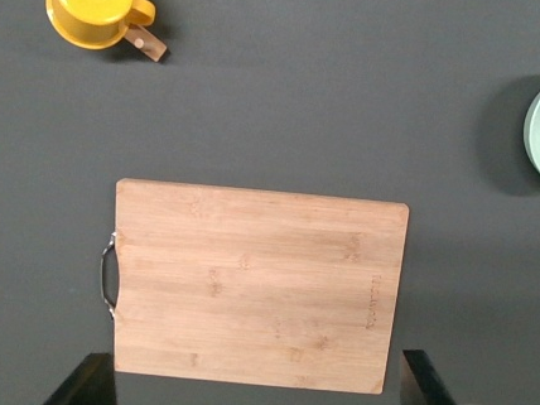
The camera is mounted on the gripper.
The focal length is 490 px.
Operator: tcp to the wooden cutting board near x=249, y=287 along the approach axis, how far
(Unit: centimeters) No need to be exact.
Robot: 40
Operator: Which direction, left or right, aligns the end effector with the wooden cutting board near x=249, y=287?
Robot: left
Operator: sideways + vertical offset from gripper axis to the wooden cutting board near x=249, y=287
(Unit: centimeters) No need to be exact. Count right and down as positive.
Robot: (-4, 8)
